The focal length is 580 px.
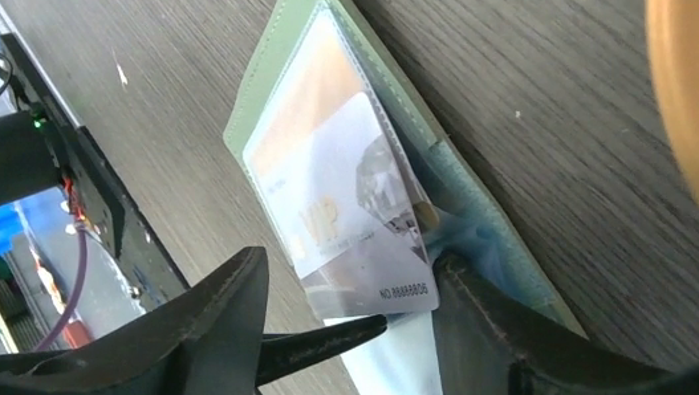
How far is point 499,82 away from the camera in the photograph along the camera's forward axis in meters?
0.118

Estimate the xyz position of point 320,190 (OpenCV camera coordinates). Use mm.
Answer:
(-8, -2, 157)

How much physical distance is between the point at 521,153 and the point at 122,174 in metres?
0.305

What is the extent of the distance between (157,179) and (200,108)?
9.5 centimetres

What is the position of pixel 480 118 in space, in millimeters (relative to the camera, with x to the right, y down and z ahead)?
(29, -17, 126)

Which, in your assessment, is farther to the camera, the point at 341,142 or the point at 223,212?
the point at 223,212

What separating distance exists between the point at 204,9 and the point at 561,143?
5.56 inches

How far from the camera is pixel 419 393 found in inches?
6.66

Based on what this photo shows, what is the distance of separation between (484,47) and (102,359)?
9.0cm

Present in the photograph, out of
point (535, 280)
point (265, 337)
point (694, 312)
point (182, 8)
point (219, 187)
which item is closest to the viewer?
point (694, 312)

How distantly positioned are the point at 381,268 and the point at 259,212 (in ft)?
0.315

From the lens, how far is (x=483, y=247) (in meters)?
0.131

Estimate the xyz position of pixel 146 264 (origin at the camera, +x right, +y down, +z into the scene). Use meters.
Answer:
(-0.142, 0.047, 0.403)

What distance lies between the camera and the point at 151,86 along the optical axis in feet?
0.885

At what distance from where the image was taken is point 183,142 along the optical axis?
26.6 centimetres

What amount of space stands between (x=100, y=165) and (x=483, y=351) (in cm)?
36.6

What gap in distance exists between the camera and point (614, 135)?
0.338 ft

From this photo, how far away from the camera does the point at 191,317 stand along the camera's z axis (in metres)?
0.096

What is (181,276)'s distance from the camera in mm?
358

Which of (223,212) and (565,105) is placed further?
(223,212)

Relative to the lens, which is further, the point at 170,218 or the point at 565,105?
the point at 170,218

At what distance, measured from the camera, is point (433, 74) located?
0.432 feet

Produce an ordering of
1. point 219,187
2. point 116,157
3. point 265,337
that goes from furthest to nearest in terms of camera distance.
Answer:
1. point 116,157
2. point 219,187
3. point 265,337
